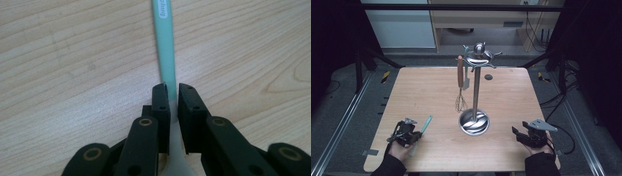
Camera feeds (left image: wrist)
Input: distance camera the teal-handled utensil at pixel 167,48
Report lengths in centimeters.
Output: about 11 cm
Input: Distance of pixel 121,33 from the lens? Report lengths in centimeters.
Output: about 13 cm
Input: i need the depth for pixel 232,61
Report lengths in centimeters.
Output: about 13 cm
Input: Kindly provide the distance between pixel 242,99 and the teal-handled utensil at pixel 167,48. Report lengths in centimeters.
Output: about 7 cm
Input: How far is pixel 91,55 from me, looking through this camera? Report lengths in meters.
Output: about 0.12 m
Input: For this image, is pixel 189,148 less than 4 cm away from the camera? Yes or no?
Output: no
